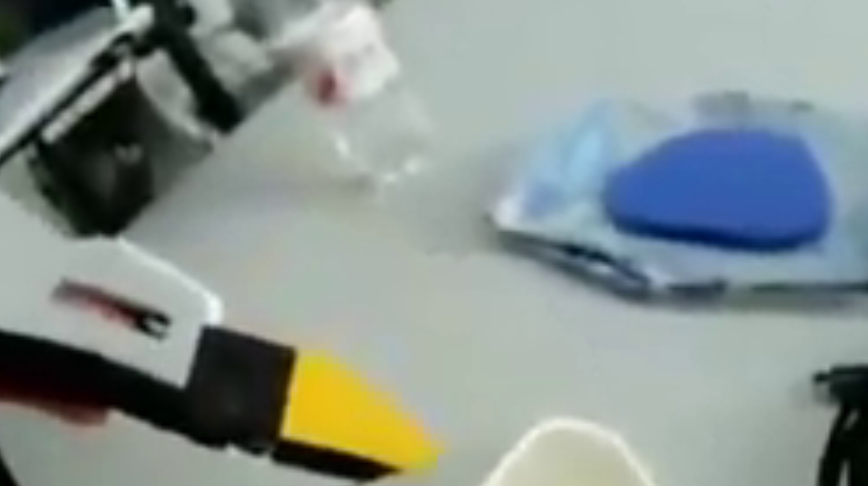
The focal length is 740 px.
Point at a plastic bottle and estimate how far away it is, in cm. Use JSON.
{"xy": [320, 22], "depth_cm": 40.7}
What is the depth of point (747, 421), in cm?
22.4
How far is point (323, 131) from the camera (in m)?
0.594
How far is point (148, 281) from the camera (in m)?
0.154
